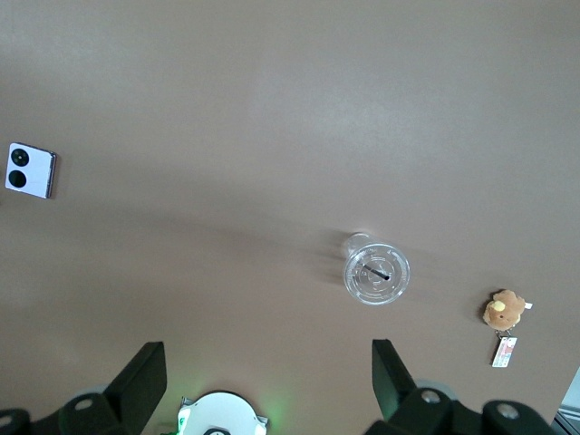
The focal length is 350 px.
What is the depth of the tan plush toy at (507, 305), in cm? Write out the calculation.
Real span ≈ 7.4 cm
Endpoints: (493, 327), (515, 294)
Span in the image = √((515 − 493)² + (327 − 294)²) = 40 px
Distance from the camera = focal length × real span ÷ span in the image = 350 × 7.4 ÷ 40 = 64.8 cm
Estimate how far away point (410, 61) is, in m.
0.592
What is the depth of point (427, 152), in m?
0.624
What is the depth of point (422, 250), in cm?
66.3
